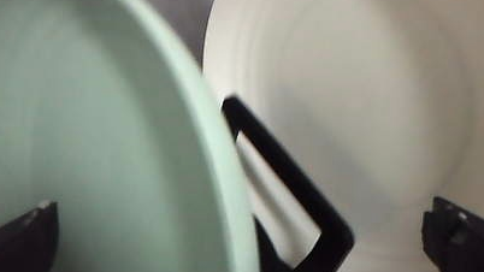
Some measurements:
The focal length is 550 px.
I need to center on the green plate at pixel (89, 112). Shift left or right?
Left.
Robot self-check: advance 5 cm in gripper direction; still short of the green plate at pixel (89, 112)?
Yes.
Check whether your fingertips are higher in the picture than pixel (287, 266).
Yes.
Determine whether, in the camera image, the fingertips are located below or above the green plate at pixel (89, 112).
Below.
